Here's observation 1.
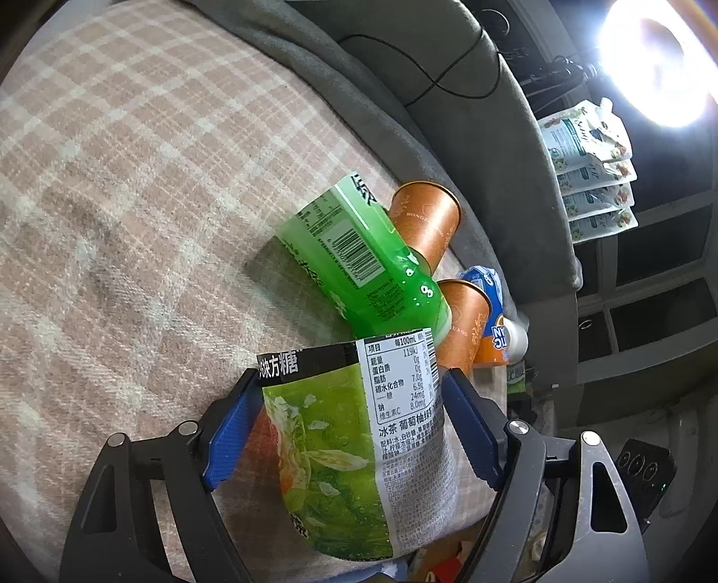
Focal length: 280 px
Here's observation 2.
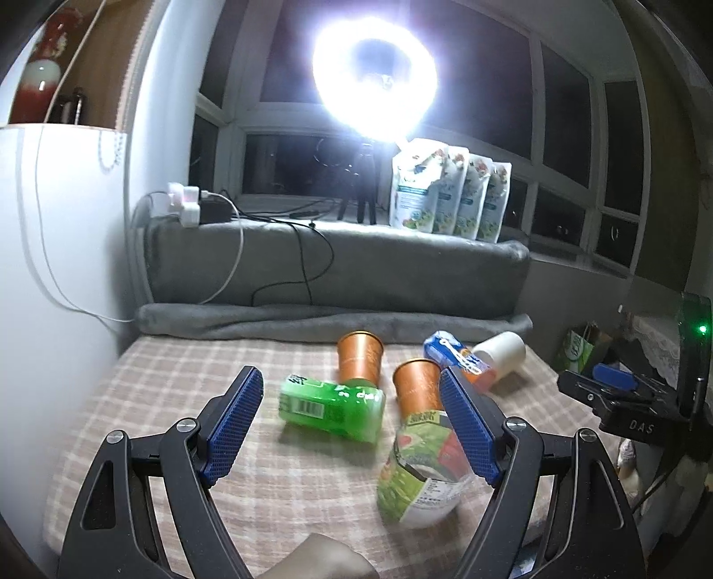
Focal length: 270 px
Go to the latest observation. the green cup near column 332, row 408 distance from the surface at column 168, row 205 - 42.6 cm
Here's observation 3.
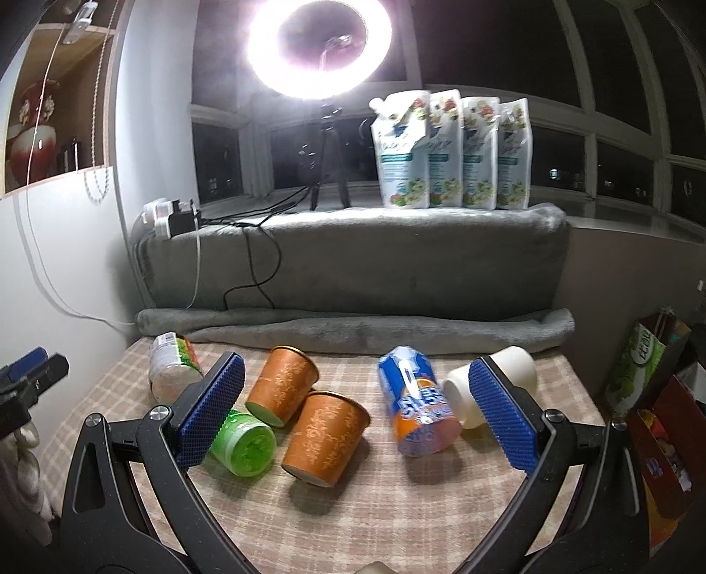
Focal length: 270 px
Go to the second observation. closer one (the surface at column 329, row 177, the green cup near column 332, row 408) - the green cup near column 332, row 408
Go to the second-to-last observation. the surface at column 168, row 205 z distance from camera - 38.5 cm
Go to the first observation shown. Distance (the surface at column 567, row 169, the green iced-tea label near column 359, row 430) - 55.5 cm
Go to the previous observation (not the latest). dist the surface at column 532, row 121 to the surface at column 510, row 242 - 125.9 cm
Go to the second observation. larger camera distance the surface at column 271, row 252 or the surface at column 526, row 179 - the surface at column 526, row 179
